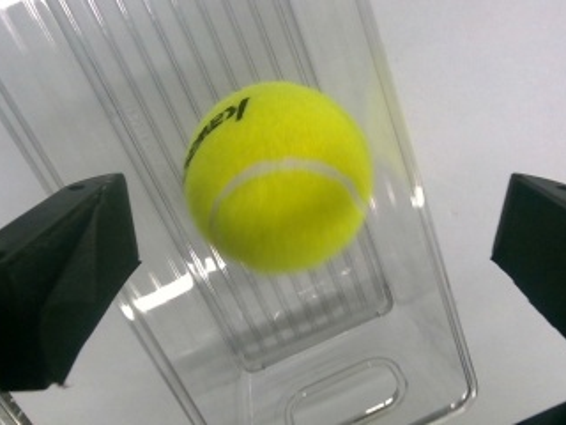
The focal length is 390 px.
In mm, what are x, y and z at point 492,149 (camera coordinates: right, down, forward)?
(112, -34, 200)

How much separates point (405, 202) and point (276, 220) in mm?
104

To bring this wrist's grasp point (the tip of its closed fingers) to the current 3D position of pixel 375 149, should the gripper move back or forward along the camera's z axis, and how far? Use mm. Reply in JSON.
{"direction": "forward", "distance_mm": 83}

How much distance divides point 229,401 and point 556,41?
25.9cm

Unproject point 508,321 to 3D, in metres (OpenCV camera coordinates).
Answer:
(0.141, 0.068, 0.233)

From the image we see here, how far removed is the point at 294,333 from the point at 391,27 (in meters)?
0.163

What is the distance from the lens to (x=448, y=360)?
0.767ft

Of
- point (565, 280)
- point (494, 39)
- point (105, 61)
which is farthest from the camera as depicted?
point (494, 39)

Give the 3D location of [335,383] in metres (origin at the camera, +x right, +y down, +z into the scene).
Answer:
(0.029, 0.095, 0.212)

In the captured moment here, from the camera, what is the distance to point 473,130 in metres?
0.195

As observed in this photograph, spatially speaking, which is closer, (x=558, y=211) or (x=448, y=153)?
(x=558, y=211)

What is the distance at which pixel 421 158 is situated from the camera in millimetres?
195

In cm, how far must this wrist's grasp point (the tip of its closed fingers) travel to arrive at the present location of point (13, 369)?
7.5

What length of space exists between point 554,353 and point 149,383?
0.255m

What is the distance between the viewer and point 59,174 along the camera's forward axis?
17.4 centimetres

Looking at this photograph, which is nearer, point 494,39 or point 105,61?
point 105,61

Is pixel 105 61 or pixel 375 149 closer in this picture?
pixel 105 61

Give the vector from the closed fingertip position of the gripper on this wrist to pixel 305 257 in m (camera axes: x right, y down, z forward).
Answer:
(-0.002, 0.020, 0.023)

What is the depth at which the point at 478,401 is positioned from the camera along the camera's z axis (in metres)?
0.247

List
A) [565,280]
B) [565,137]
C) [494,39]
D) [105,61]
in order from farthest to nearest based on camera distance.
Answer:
1. [565,137]
2. [494,39]
3. [105,61]
4. [565,280]

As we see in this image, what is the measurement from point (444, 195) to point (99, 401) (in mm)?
213

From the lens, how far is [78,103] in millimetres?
167

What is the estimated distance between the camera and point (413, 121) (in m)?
0.189

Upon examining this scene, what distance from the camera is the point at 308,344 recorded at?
0.215 m

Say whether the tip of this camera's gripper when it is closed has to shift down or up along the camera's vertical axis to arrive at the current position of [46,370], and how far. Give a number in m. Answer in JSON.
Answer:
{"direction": "down", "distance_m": 0.029}

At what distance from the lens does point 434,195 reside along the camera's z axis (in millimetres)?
202

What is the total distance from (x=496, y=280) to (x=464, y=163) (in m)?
0.077
